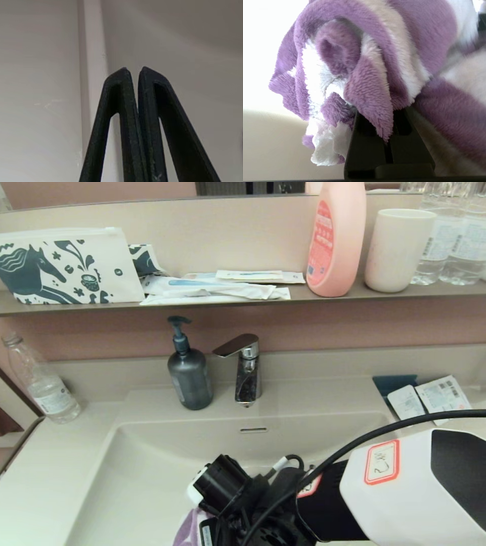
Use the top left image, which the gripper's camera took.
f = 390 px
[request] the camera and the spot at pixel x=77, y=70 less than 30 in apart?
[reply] yes
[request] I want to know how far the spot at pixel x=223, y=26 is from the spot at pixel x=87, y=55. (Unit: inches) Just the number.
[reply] 9.0
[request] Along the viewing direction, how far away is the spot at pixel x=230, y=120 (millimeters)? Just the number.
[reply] 416
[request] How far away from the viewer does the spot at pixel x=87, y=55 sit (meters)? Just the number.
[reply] 0.290
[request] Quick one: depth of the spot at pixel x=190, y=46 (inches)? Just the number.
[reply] 18.3
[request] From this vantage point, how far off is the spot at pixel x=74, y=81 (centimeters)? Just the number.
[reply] 35.3
